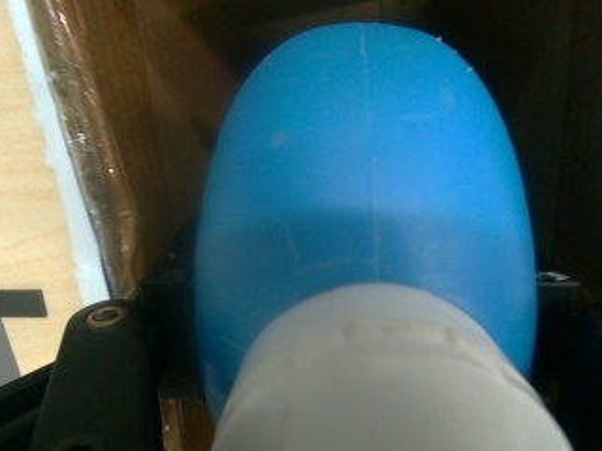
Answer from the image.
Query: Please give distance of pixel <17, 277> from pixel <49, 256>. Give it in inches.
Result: The distance is about 1.3 inches.
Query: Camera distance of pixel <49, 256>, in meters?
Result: The depth is 0.278 meters.
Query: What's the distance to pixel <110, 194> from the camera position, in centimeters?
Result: Its depth is about 6.3 centimeters.
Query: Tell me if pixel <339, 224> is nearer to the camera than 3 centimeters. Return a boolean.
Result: false
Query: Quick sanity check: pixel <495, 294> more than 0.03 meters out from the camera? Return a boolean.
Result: true
